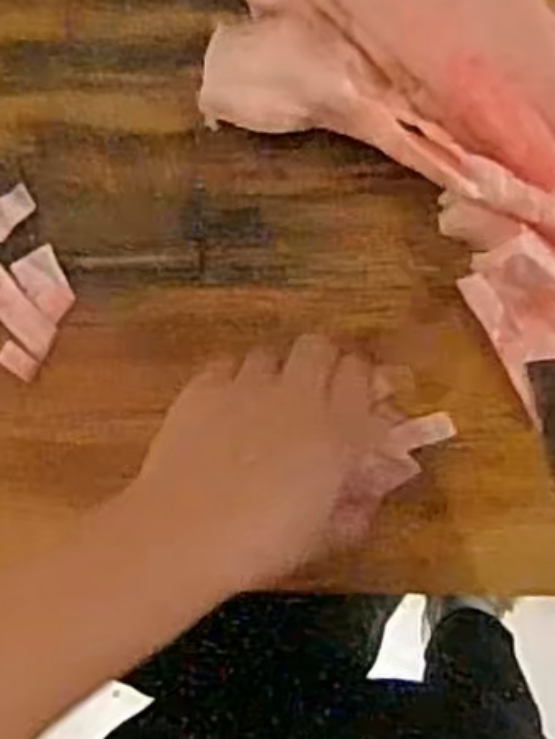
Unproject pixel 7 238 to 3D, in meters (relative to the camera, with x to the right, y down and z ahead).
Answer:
(-0.133, -0.064, 0.509)

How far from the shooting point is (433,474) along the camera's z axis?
1.642ft

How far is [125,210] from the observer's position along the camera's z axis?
50.9 cm

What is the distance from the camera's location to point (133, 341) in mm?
509

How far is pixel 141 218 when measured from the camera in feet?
1.67

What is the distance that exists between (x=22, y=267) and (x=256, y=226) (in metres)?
0.12

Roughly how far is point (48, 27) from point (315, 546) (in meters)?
0.28

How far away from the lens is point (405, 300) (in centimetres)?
49.2

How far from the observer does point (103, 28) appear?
0.51 m

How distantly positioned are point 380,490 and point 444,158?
15.5 cm

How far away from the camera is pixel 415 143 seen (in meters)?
0.46

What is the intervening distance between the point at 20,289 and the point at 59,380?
0.05 metres

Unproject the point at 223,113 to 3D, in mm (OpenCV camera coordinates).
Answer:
(-25, -117, 489)

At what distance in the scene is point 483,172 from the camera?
1.522ft

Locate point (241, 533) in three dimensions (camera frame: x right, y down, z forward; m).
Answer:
(-0.015, 0.069, 0.427)

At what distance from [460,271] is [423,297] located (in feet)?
0.07

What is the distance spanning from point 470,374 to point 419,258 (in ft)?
0.20

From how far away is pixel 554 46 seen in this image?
462 mm
